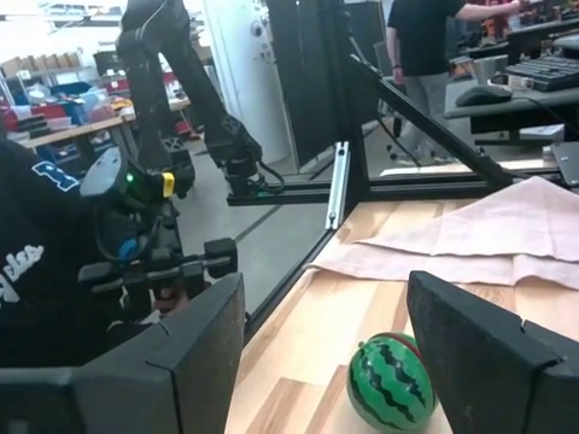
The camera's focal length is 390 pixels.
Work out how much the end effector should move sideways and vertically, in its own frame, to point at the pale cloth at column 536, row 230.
Shift 27.5 cm to the right and 11.6 cm down.

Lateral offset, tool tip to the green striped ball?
Estimate: 5.2 cm to the right.

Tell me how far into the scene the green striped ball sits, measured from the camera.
23.9 cm from the camera.

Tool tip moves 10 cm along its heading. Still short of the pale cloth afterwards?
Yes

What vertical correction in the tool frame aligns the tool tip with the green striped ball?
Moving 12.9 cm down aligns it.

